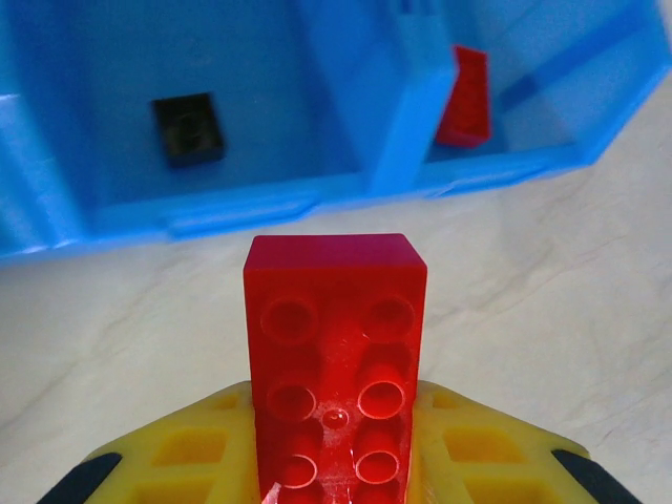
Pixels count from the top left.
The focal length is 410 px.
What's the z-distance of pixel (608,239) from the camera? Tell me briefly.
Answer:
Pixel (608,239) sits about 338 mm away.
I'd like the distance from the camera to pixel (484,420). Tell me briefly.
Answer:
Estimated at 72 mm.
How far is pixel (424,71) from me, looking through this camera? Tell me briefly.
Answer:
162 mm.
